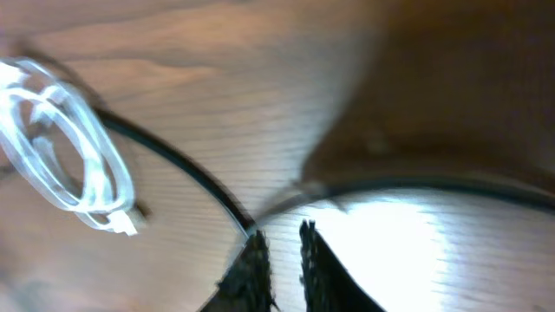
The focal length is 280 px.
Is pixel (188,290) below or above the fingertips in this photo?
below
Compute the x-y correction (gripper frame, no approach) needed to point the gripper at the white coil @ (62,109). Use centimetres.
left by 12.3, up by 2.8
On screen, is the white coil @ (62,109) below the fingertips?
no
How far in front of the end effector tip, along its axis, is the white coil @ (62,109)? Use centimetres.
8.4
